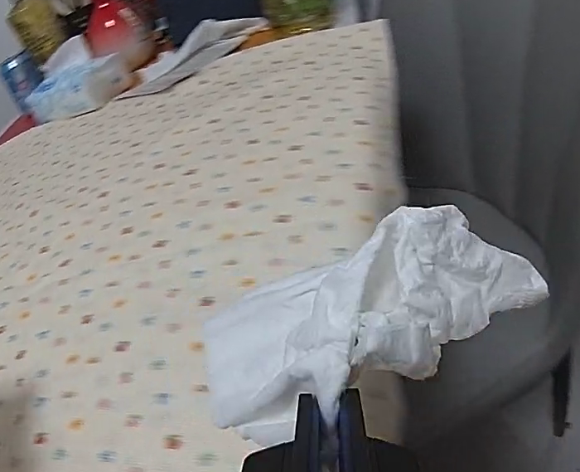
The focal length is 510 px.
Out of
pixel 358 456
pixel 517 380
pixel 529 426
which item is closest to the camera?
pixel 358 456

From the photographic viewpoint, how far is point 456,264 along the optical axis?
0.436 feet

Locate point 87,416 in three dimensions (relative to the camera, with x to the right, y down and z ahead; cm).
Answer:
(-11.1, 9.5, 24.8)

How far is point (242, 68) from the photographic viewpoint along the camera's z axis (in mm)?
568

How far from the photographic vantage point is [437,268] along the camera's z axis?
0.432ft

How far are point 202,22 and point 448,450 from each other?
858 mm

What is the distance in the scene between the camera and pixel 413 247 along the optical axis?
0.131 m

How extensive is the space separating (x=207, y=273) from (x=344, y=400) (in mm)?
204

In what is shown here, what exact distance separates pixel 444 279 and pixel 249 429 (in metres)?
0.066

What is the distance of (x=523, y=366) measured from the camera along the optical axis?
50.9cm

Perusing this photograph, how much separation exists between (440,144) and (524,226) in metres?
0.179

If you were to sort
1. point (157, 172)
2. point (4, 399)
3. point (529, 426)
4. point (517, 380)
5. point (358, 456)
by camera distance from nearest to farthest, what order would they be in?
point (358, 456), point (4, 399), point (157, 172), point (517, 380), point (529, 426)

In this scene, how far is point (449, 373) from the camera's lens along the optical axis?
53.1 cm

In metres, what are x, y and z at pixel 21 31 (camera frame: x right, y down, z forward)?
(-0.506, -0.392, 0.810)

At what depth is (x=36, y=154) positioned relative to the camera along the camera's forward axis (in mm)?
610

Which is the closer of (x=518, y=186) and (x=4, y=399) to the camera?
(x=4, y=399)

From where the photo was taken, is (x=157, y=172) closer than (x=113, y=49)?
Yes

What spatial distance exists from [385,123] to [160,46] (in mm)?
542

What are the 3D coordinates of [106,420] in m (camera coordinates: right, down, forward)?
(-0.097, 0.094, 0.242)

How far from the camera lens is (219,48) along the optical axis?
67.3cm

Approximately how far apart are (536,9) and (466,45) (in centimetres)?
12.8

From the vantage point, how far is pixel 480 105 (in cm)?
66.5

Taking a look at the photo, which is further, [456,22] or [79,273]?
[456,22]
